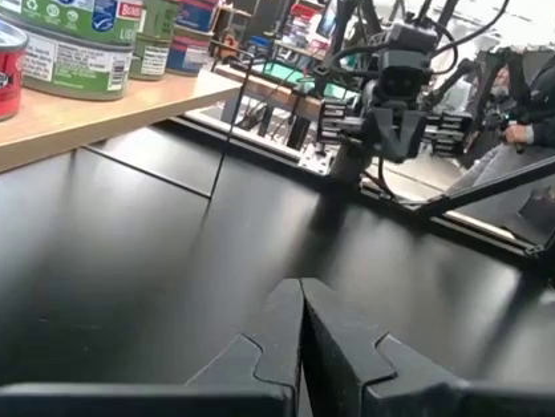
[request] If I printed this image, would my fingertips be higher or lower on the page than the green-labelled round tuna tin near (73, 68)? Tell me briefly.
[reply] The fingertips are lower in the image.
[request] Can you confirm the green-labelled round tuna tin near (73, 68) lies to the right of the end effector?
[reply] No.
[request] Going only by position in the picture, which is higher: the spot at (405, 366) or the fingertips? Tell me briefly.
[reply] The fingertips are higher in the picture.
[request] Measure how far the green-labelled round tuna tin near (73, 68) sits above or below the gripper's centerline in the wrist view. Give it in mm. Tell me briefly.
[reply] Should be 57 millimeters up.
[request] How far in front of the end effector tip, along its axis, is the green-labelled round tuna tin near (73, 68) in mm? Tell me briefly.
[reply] 161 millimeters more.
